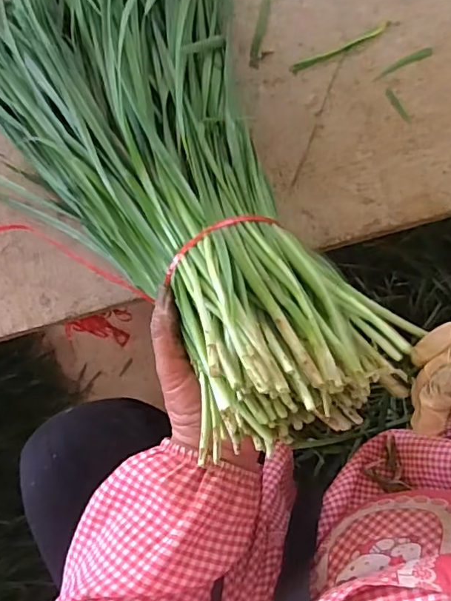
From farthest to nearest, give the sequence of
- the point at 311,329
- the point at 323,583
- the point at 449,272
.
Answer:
the point at 449,272, the point at 323,583, the point at 311,329

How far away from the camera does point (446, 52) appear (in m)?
0.432

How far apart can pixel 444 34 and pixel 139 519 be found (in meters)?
0.422

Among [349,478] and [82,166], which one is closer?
[82,166]

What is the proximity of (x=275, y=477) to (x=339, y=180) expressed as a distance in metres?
0.239

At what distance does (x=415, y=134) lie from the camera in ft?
1.380

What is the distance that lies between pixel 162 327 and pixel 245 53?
0.263 metres

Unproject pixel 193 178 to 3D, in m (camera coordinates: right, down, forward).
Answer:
(-0.018, -0.068, 0.329)

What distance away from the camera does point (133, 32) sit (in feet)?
1.272

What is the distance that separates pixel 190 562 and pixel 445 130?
361 mm

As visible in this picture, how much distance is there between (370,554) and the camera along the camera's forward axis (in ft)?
1.013

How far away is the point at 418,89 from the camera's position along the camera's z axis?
428mm

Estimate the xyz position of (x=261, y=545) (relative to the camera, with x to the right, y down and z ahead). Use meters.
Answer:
(0.028, 0.185, 0.358)

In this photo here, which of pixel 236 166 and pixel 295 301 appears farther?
pixel 236 166

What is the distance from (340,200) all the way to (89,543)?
1.024 feet

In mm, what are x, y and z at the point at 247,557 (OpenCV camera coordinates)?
(17, 190, 349)

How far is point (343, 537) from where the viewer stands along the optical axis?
33.1cm

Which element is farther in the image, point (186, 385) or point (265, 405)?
point (186, 385)

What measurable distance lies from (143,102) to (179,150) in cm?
4.6

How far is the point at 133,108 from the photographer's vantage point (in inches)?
14.12

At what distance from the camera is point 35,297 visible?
1.470ft

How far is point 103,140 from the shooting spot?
0.352 m

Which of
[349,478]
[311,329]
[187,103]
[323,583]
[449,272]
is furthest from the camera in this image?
[449,272]
